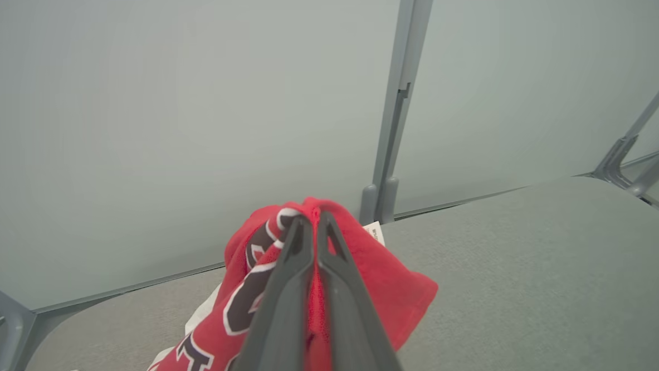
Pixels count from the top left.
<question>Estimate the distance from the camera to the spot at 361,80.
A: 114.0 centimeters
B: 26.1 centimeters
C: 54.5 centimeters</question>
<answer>C</answer>
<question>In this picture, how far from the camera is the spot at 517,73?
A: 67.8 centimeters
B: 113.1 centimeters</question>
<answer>A</answer>
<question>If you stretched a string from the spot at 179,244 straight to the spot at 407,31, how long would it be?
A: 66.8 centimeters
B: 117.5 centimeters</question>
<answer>A</answer>
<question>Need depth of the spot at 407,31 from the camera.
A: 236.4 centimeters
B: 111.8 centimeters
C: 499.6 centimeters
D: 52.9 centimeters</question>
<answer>D</answer>
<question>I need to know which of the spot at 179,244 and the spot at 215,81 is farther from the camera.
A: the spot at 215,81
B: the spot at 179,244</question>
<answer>B</answer>
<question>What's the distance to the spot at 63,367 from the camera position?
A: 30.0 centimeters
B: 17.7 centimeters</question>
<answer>A</answer>
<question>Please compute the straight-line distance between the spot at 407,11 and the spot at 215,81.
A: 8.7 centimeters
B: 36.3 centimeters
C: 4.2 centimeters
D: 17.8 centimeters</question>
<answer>B</answer>
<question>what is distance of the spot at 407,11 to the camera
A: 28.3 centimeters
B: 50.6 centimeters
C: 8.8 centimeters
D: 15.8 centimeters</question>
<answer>B</answer>
